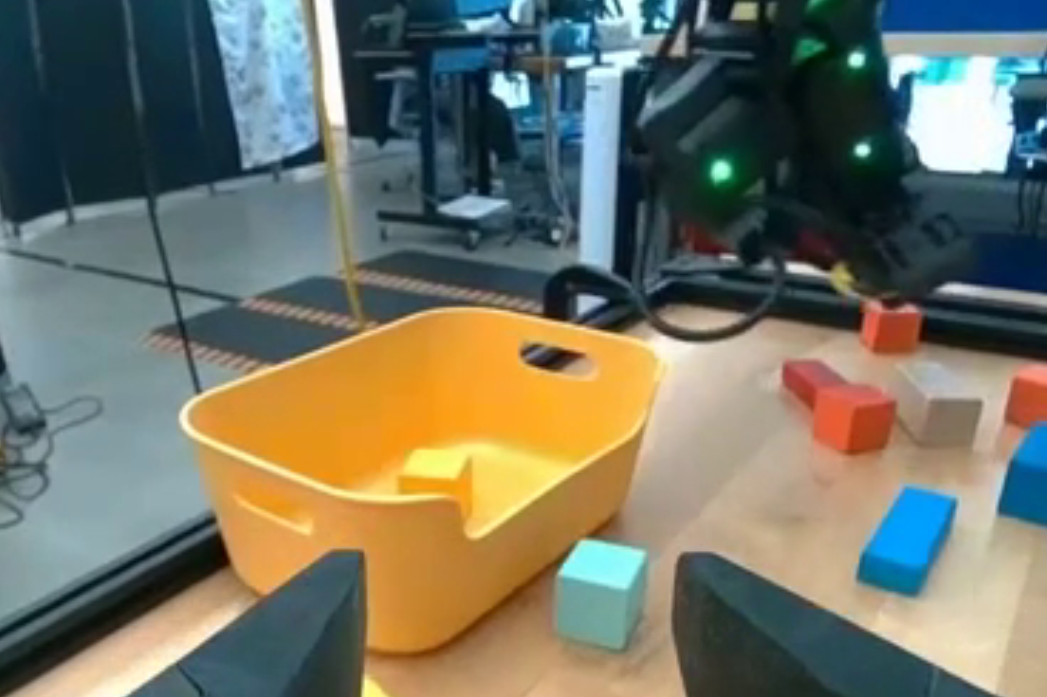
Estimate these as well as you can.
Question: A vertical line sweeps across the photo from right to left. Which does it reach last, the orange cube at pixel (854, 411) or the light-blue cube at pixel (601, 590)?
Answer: The light-blue cube

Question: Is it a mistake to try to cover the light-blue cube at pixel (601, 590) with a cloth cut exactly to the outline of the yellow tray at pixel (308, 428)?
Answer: No

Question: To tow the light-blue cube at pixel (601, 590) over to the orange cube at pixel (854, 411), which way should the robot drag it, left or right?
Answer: Right

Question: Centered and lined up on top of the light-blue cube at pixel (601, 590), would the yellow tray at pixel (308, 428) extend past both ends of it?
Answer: Yes

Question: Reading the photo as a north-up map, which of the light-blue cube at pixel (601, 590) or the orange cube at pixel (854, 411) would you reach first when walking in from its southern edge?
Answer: The light-blue cube

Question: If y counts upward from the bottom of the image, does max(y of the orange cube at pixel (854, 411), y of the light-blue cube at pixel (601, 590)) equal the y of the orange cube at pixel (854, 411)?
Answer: Yes

